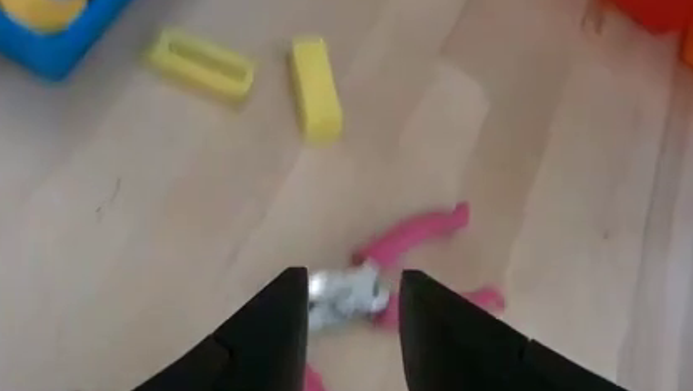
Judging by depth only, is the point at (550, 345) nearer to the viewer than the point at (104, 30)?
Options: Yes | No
No
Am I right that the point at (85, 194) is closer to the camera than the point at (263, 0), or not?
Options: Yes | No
Yes
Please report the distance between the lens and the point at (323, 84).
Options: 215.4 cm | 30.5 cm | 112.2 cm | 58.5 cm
30.5 cm
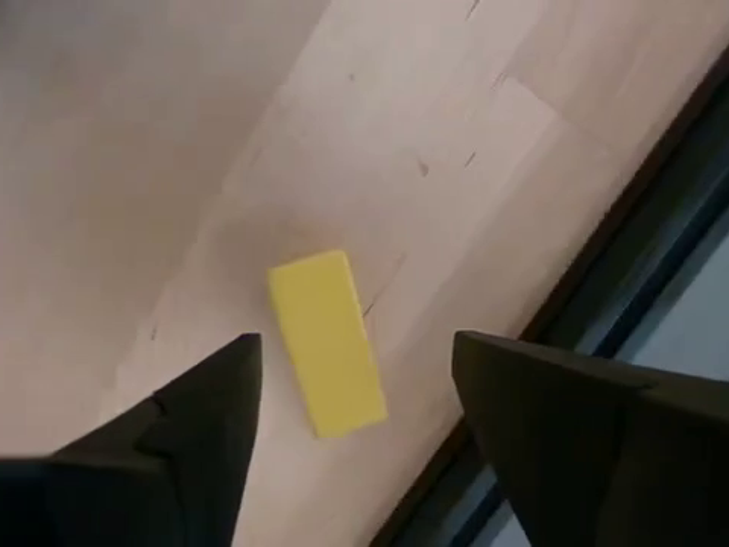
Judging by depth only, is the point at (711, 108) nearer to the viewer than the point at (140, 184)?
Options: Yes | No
No
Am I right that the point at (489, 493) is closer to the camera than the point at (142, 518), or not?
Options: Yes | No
No
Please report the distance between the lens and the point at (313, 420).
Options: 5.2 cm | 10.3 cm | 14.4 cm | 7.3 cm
14.4 cm
